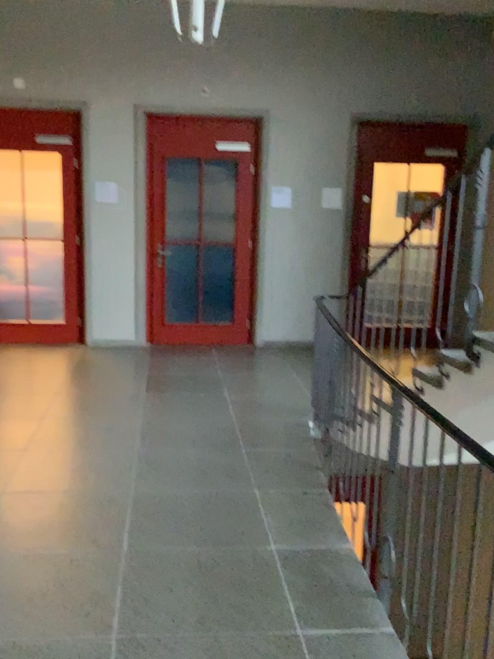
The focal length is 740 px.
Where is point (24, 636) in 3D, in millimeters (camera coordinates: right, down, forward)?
(-795, 1099, 2623)

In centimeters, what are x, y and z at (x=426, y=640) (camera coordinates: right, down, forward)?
(58, 100, 237)

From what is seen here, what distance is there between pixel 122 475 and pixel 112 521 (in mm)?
561

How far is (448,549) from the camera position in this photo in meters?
2.30

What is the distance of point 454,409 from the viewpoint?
3.95 m

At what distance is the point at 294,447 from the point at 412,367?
102 centimetres

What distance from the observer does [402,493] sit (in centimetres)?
275

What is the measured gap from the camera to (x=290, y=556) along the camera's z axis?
3305 millimetres

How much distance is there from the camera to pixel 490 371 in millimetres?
3684

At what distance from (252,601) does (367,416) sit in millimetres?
916

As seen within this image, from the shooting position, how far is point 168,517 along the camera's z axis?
363 centimetres

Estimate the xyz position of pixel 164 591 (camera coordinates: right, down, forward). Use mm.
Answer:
(-332, 1055, 2969)

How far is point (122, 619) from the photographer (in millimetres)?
2760

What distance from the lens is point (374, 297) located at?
4.75m

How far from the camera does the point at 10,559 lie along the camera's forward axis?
3162mm
